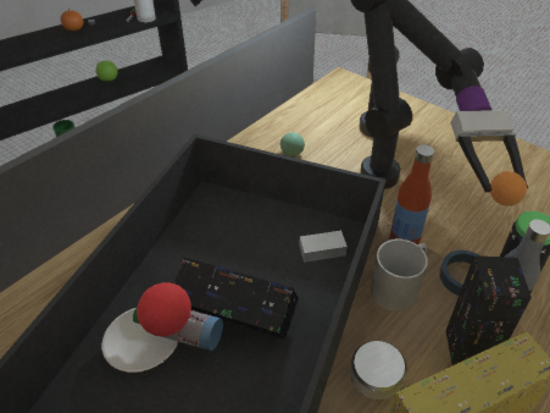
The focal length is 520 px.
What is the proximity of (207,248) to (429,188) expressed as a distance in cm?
42.8

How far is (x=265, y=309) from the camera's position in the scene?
2.659 feet

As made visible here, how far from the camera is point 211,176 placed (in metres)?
1.121

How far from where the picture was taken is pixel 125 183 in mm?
1196

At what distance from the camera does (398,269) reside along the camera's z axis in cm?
94.2

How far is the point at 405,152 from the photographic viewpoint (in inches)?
47.96

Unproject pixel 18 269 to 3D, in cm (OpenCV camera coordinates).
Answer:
(-50.2, 12.3, 107.9)

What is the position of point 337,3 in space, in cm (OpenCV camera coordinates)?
(25.2, -82.5, 206.2)

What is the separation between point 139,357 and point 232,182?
0.411m

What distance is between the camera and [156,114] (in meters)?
1.172

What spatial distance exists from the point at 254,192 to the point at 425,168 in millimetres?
389

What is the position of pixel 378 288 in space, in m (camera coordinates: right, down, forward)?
(0.178, 0.142, 0.884)

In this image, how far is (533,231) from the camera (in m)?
0.715

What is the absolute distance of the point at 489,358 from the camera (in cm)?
64.2

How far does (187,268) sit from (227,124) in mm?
616

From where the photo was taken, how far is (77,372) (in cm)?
82.9
